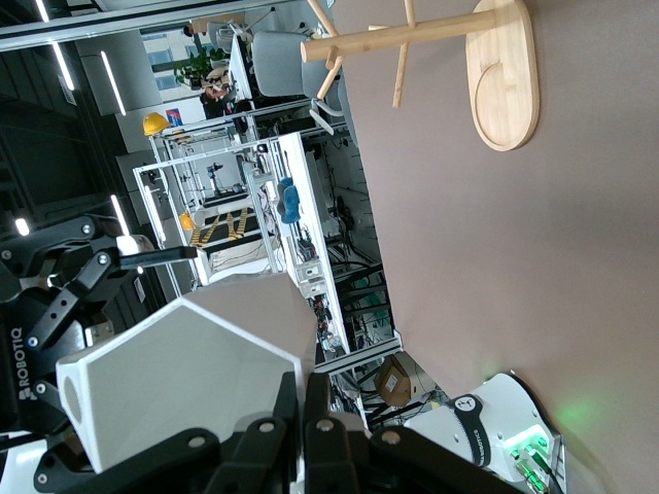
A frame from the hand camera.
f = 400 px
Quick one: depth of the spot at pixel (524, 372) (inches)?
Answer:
31.1 in.
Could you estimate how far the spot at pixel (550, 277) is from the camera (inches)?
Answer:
25.3 in.
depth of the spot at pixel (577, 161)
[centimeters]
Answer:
52.7 cm.
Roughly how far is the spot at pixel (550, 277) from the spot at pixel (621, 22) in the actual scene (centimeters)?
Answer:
36.5 cm.
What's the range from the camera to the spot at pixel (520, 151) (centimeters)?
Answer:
62.4 cm.
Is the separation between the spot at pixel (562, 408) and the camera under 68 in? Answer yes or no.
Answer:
Yes.
